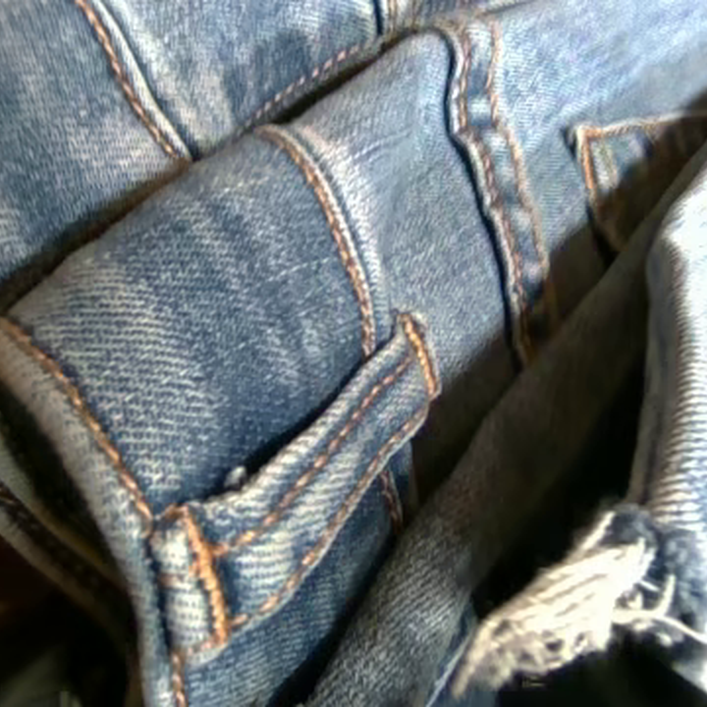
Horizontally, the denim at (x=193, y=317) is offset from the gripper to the left.
